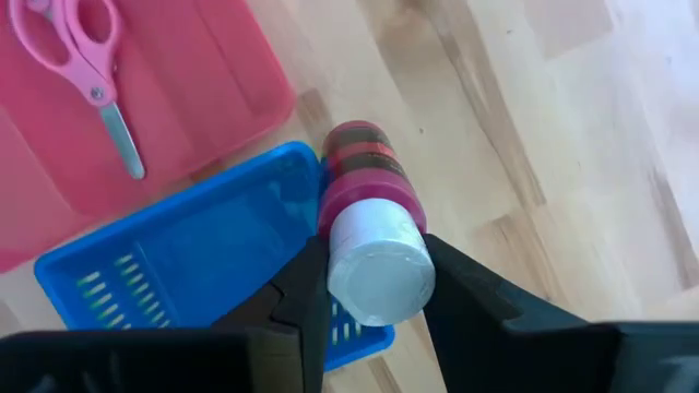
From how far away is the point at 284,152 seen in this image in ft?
0.56

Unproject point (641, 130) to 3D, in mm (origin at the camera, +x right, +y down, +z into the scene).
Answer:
(186, -41, 222)

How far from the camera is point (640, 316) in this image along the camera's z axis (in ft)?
0.80

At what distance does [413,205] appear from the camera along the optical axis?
4.11 inches

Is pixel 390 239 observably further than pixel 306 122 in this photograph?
No

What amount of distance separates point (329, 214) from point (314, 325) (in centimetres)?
4.2

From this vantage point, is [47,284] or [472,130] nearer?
[47,284]

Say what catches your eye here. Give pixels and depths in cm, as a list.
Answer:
- pink paint bottle (366, 180): 10.6 cm

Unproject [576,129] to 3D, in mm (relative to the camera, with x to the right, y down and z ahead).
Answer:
(144, -41, 223)

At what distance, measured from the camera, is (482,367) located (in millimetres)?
66

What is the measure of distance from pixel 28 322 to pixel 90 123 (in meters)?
0.15

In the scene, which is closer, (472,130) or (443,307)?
(443,307)

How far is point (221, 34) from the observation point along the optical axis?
0.22m

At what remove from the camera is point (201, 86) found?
0.727 ft

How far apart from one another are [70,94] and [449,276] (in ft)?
0.85

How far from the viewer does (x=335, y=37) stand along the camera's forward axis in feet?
0.71

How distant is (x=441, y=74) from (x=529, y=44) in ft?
0.18

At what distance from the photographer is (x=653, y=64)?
0.21 meters
